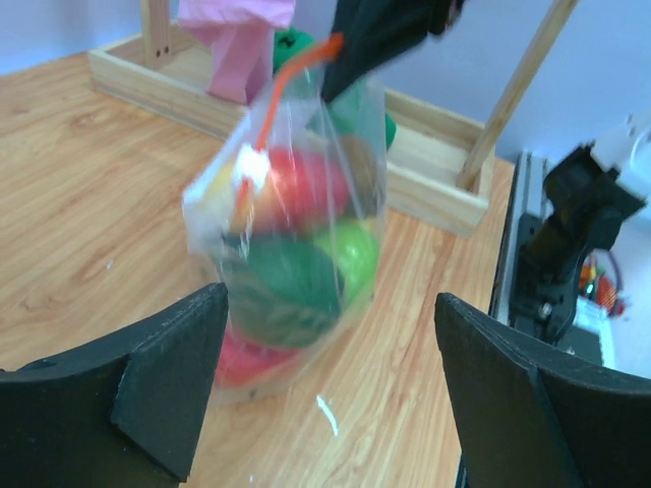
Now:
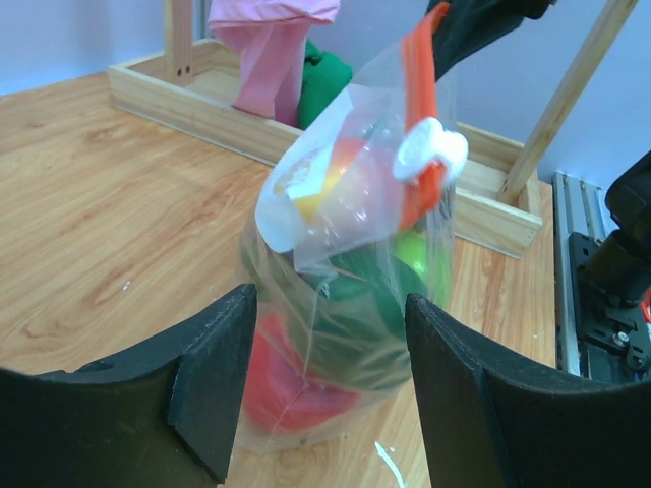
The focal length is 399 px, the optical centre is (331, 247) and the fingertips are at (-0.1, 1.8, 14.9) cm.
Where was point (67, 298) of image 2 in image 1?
[58, 276]
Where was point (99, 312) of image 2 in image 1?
[86, 288]
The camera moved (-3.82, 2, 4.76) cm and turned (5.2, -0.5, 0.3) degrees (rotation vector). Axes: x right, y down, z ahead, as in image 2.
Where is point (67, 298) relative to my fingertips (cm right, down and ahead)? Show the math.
Same point in image 1: (58, 276)
Lens distortion: small
Corrected for the turn = (58, 276) rotated by (-5.2, 0.5, -0.3) degrees = (60, 314)
Disparity in y = 314 - 298 = 16 px
Pixels from centre = 314 - 247 = 67 px
Depth = (focal length × move down - pixels from centre × move ahead) / disparity = (399 × 2 - 67 × 4.76) / 16 = (798 - 318.92) / 16 = 479.08 / 16 = 29.9 cm
Right of the camera ≈ -20.1 cm
Down from the camera ≈ 3.9 cm
Offset = (right, down, depth) - fingertips = (-20.1, 3.9, 29.9) - (-0.1, 1.8, 14.9) = (-20.0, 2.1, 15.0) cm
Between the fingers? no
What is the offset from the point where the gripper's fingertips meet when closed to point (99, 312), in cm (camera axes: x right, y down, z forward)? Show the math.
Same point in image 1: (86, 288)
Lens distortion: small
Corrected for the turn = (86, 288) rotated by (-5.2, 0.5, -0.3) degrees = (88, 326)
Disparity in y = 326 - 312 = 14 px
Pixels from centre = 326 - 247 = 79 px
Depth = (focal length × move down - pixels from centre × move ahead) / disparity = (399 × 2 - 79 × 4.76) / 14 = (798 - 376.04) / 14 = 421.96 / 14 = 30.1 cm
Right of the camera ≈ -17.8 cm
Down from the camera ≈ 5.0 cm
Offset = (right, down, depth) - fingertips = (-17.8, 5.0, 30.1) - (-0.1, 1.8, 14.9) = (-17.7, 3.2, 15.2) cm
Between the fingers? no
